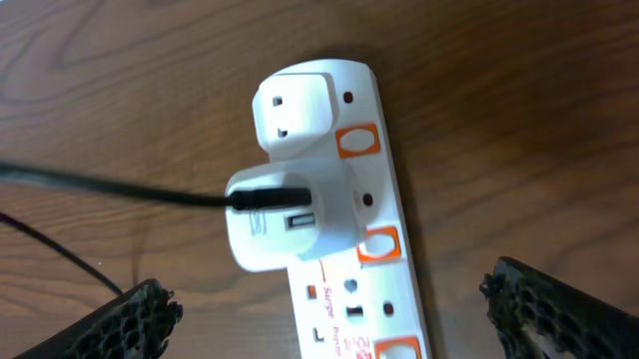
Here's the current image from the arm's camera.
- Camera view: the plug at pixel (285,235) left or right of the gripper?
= left
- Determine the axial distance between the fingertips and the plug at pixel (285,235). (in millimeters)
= 48
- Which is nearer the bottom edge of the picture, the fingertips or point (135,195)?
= the fingertips
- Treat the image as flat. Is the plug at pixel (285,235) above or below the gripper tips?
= above
